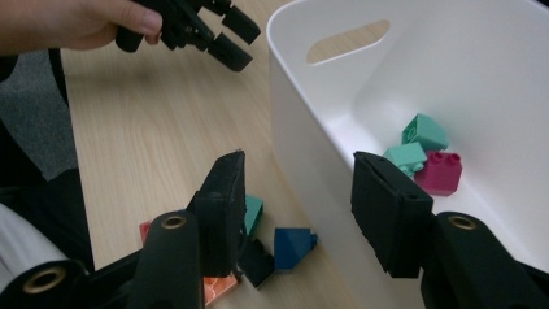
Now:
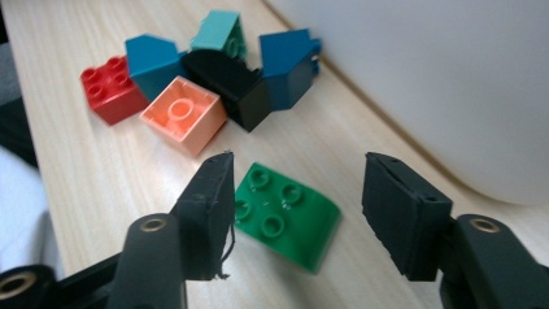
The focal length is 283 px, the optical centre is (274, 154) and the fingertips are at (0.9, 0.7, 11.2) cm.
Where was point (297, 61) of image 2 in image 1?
[299, 257]
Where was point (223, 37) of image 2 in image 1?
[251, 222]
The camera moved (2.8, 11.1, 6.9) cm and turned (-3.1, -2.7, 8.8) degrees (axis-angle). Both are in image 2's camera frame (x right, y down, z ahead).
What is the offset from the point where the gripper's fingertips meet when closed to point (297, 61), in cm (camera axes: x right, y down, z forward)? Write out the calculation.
Same point in image 1: (299, 257)
Lens distortion: small
With the camera's turn undone = (299, 257) rotated by (3.1, 2.7, -8.8) degrees = (326, 235)
Shift in y = 235 - 61 = 174 px
Pixels from centre = 235 - 154 = 81 px
Depth = (focal length × move down - pixels from centre × move ahead) / shift = (283 × 11.1 - 81 × 6.9) / 174 = (3141.3 - 558.9) / 174 = 2582.4 / 174 = 14.8 cm
Right of the camera = (x - centre x) × depth / focal length = (297 - 274) × 14.8 / 283 = 1.2 cm
Down from the camera = (y - centre y) × depth / focal length = (61 - 154) × 14.8 / 283 = -4.9 cm
From the fingertips = (right, down, depth) - fingertips = (1.2, -4.9, 14.8) - (0.9, 0.7, 11.2) = (0.3, -5.6, 3.6) cm
Would the fingertips close on that exact spot? no
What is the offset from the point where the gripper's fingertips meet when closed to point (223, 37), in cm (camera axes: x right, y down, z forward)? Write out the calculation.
Same point in image 1: (251, 222)
Lens distortion: small
With the camera's turn undone = (251, 222) rotated by (3.1, 2.7, -8.8) degrees = (274, 208)
Shift in y = 208 - 37 = 171 px
Pixels from centre = 208 - 154 = 54 px
Depth = (focal length × move down - pixels from centre × move ahead) / shift = (283 × 11.1 - 54 × 6.9) / 171 = (3141.3 - 372.6) / 171 = 2768.7 / 171 = 16.2 cm
Right of the camera = (x - centre x) × depth / focal length = (223 - 274) × 16.2 / 283 = -2.9 cm
Down from the camera = (y - centre y) × depth / focal length = (37 - 154) × 16.2 / 283 = -6.7 cm
From the fingertips = (right, down, depth) - fingertips = (-2.9, -6.7, 16.2) - (0.9, 0.7, 11.2) = (-3.8, -7.4, 5.0) cm
Would the fingertips close on that exact spot? no
